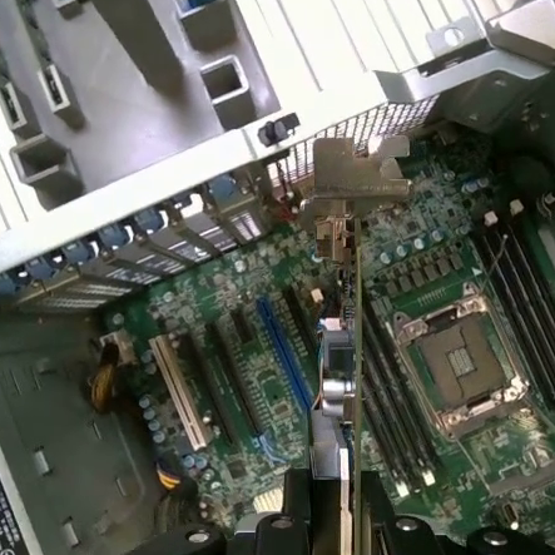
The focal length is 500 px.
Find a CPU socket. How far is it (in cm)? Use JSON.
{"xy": [457, 351], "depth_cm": 36.0}
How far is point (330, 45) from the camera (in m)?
0.399
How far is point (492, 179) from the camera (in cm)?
36.6
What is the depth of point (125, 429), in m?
0.347
